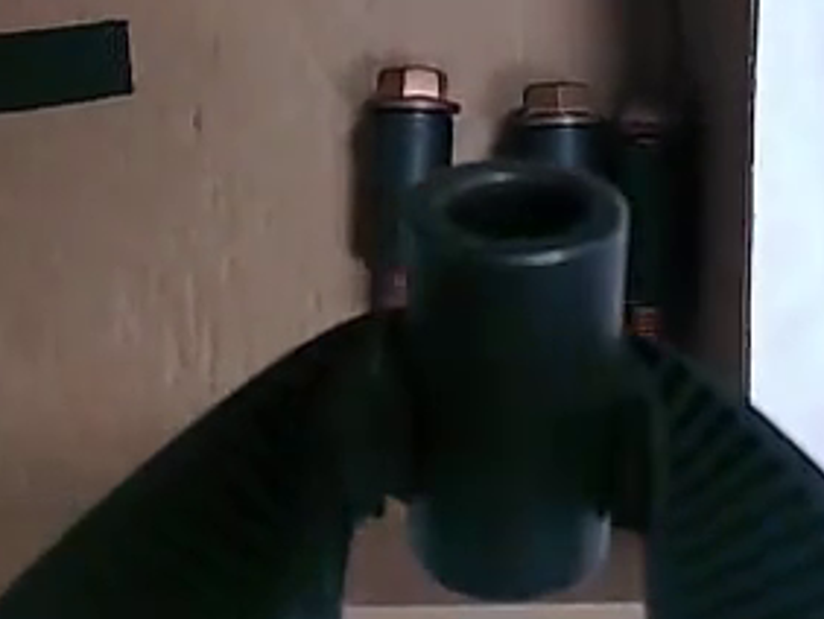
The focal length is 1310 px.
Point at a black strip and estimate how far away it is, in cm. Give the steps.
Pixel: (45, 68)
Edge pixels: (19, 33), (28, 109)
Apparent span = sqrt((28 - 19)^2 + (109 - 33)^2) = 77 px
Actual span ≈ 1.7 cm
Depth = focal length * actual span / apparent span = 1310 * 1.7 / 77 = 28.9 cm
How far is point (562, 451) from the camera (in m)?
0.12
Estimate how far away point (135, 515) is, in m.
0.10
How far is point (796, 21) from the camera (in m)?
0.29
